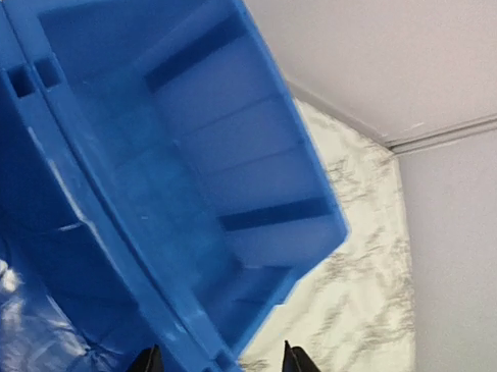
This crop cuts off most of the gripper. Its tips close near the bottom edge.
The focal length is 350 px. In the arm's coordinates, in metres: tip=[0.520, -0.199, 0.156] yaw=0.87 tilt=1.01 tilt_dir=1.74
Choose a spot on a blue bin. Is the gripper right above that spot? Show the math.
Blue bin: pixel (170, 106)
Where the gripper would land: (112, 335)
Offset right in the picture ≈ 0.071 m
Offset up in the picture ≈ 0.161 m
Picture right, in the arm's axes = (cos(yaw), sin(yaw)) = (cos(0.87), sin(0.87)) = (0.645, 0.764)
Picture up, in the arm's axes = (-sin(yaw), cos(yaw)) = (-0.764, 0.645)
Move = offset right · picture right + offset up · picture up = 0.071 · (0.645, 0.764) + 0.161 · (-0.764, 0.645) = (-0.077, 0.158) m
New position = tip + move = (0.520, -0.199) + (-0.077, 0.158) = (0.443, -0.041) m
Distance to move = √((-0.077)² + 0.158²) = 0.176 m
Lined up (within 0.02 m)? 0.176 ≥ 0.02, so no
